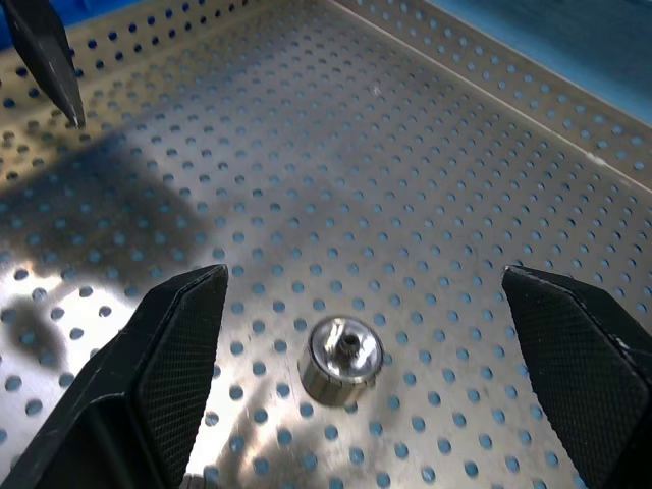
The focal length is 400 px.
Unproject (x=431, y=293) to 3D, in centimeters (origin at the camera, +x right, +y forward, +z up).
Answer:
(6.5, 23.2, -2.8)

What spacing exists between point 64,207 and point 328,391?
176 millimetres

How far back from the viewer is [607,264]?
26.5 centimetres

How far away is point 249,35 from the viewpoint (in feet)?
1.065

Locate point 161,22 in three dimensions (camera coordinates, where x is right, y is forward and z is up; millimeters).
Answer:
(-113, 286, 160)

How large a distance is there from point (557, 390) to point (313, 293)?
15.0 cm

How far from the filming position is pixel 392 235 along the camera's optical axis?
0.813ft

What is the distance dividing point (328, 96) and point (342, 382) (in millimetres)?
217

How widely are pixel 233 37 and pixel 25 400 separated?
0.283 m

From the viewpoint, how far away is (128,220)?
0.739 ft

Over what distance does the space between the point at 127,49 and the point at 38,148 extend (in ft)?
0.313

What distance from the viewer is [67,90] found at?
0.472ft

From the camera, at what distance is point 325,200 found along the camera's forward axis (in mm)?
253

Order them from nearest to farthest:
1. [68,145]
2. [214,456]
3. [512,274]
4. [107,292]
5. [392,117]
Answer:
[512,274] → [214,456] → [107,292] → [68,145] → [392,117]

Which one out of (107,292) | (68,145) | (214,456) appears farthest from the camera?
(68,145)

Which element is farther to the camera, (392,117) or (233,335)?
(392,117)

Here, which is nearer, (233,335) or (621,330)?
(621,330)

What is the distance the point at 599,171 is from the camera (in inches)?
12.26

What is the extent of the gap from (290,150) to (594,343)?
0.226 m

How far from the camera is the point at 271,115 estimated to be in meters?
0.284

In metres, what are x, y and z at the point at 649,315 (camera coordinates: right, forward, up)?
(0.206, 0.248, -0.043)

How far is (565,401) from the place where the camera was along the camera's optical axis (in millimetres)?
76

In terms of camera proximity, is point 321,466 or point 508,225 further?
point 508,225
